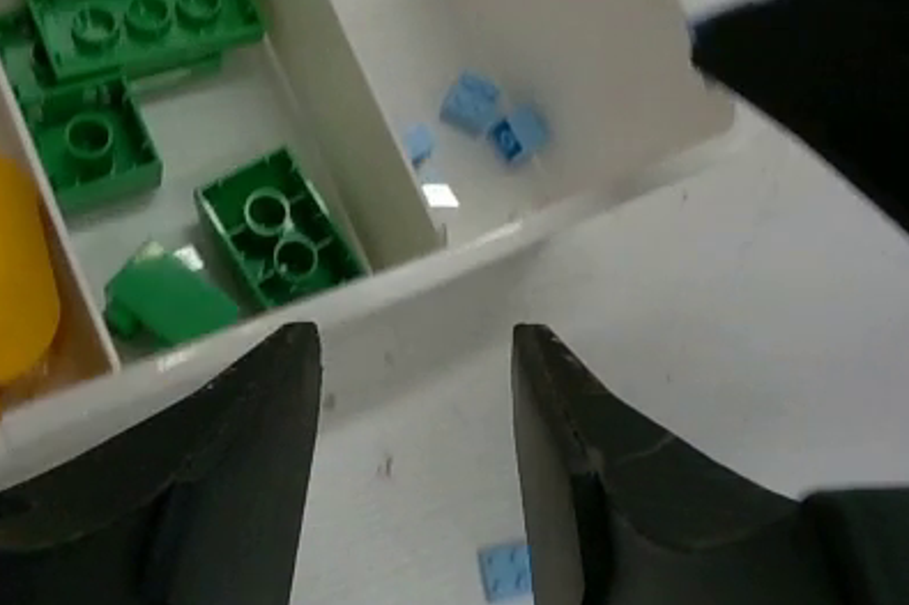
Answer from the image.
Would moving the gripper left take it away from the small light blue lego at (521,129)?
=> yes
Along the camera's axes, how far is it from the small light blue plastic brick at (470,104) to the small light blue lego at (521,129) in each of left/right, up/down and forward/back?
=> right by 1.7 cm, down by 0.9 cm, back by 0.4 cm
